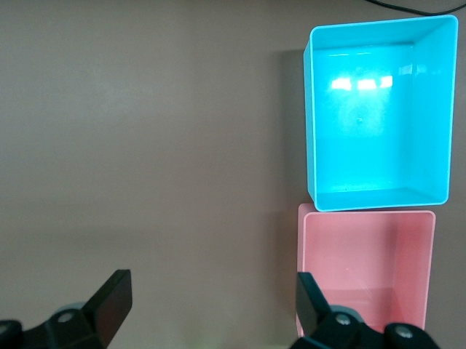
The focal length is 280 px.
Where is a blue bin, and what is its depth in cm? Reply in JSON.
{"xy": [379, 78], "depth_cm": 56.9}
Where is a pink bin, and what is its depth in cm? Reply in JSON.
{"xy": [366, 258], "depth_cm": 63.0}
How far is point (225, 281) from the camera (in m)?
0.648
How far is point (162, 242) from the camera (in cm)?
63.8
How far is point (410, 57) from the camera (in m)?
0.561
